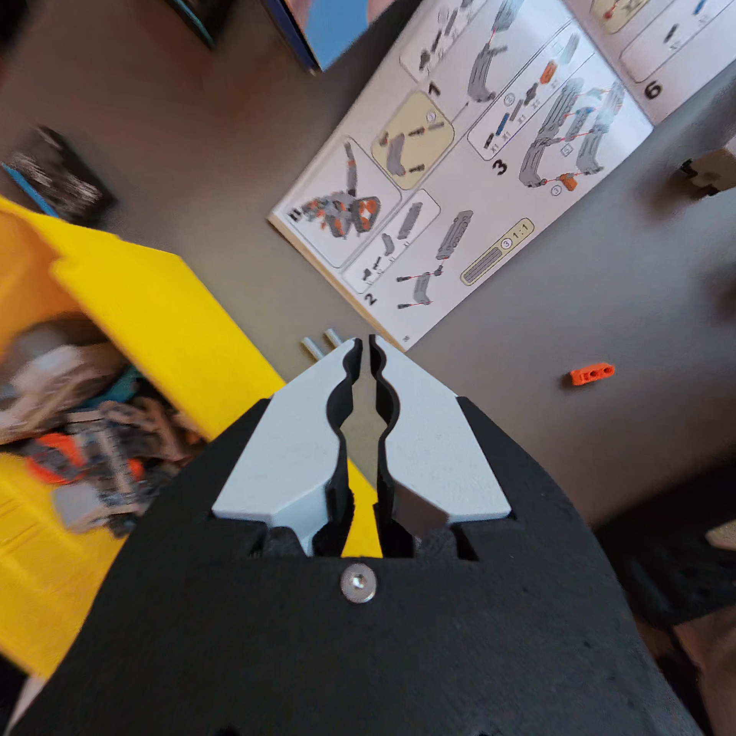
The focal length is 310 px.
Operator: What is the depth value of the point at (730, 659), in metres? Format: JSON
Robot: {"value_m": 0.224}
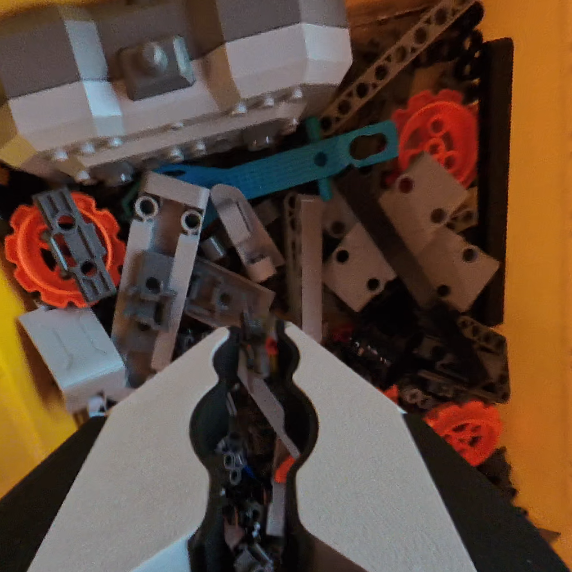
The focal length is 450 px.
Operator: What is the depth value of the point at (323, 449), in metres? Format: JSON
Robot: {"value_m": 0.082}
